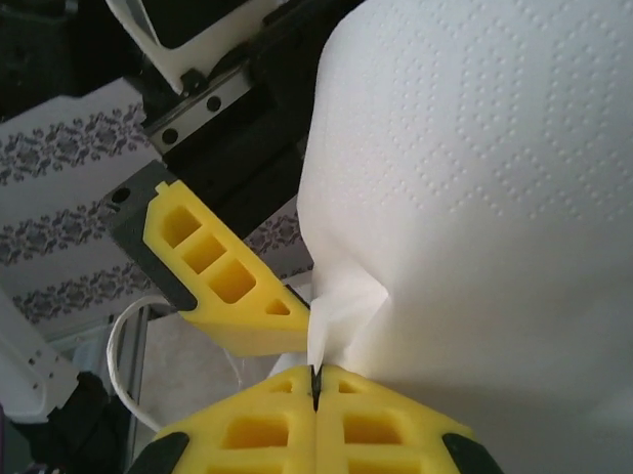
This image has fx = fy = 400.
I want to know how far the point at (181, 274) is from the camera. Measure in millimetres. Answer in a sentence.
The range from the camera to the point at (181, 274) is 110 mm.

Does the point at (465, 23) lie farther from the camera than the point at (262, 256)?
No.

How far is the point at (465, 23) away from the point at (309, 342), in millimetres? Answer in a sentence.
Going straight from the point at (465, 23) to the point at (309, 342) covers 74 mm.

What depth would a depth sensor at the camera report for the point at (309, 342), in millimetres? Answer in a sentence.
By my estimate, the point at (309, 342) is 98 mm from the camera.

